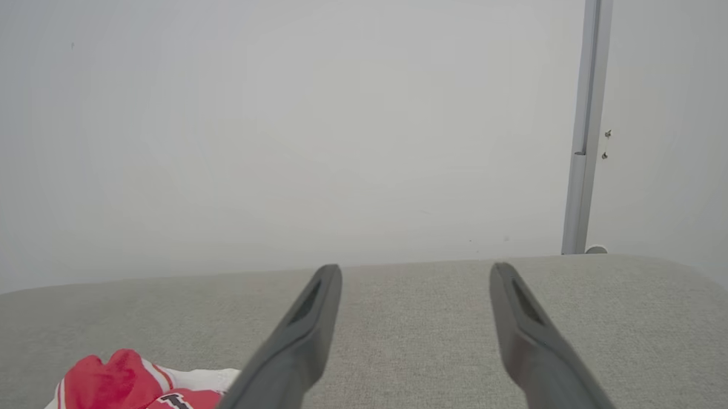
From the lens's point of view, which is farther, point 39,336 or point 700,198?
point 700,198

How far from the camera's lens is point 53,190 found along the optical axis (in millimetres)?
718

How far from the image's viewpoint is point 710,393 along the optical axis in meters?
0.242

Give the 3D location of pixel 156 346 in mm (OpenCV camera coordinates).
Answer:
(-209, 145, 392)

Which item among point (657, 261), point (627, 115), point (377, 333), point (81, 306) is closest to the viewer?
point (377, 333)

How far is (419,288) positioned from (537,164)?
32.3 centimetres

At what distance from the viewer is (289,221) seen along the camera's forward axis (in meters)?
0.678

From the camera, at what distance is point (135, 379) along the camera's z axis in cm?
26.4

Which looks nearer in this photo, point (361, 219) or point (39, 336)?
point (39, 336)

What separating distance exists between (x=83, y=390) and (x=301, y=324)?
10.24 inches

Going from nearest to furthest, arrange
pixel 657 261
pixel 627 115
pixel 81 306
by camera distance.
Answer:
pixel 657 261, pixel 81 306, pixel 627 115

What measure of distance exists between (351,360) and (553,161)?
464 mm

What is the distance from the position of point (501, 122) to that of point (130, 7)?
1.937ft

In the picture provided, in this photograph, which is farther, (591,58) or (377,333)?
(591,58)

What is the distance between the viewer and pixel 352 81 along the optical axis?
1.901ft

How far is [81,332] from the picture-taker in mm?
444

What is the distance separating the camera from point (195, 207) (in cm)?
69.0

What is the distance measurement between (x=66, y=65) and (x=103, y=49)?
0.075 metres

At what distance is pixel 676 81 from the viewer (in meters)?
0.562

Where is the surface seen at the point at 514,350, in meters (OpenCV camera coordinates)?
(0.034, 0.033, 0.078)

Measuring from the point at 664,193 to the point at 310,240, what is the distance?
674 millimetres

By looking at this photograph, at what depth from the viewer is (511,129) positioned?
574 millimetres

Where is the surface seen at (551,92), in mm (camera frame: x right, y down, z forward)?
(293, -176, 545)
